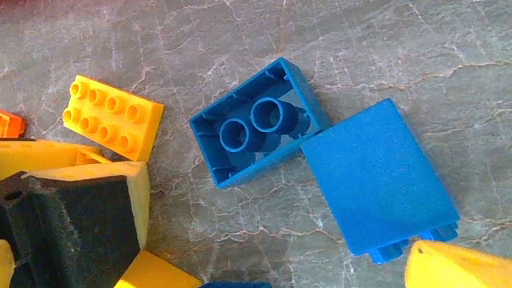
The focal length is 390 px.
Measured from the camera, the blue lego at x=386, y=195 is 11.4 centimetres away.
Along the camera's viewing axis, the yellow lego at x=119, y=120 is 20.9 centimetres out.
The real width of the yellow lego at x=119, y=120 is roughly 3.0 centimetres.
The direct distance between the yellow lego at x=119, y=120 and the blue lego at x=386, y=195 works out to 13.9 centimetres.
For the blue lego at x=386, y=195, the width is 3.2 centimetres.
